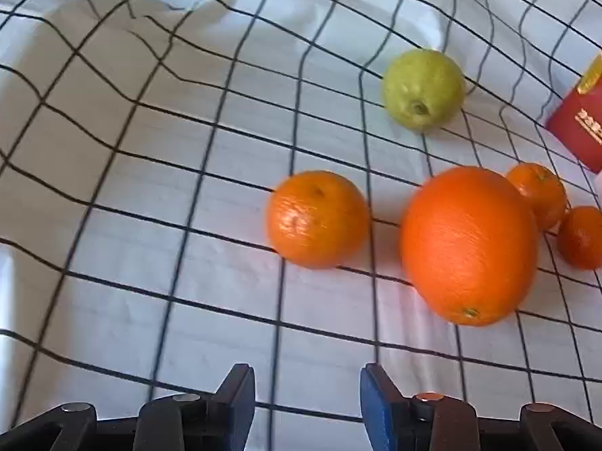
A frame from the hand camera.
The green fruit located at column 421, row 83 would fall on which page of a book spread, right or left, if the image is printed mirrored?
left
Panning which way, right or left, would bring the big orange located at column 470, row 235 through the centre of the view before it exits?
right
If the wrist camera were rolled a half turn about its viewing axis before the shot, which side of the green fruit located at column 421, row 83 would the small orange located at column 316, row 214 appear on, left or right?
right
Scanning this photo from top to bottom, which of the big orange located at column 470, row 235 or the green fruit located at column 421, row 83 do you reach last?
the big orange
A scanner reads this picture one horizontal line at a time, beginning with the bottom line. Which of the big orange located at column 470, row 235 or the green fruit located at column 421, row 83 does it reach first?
the big orange
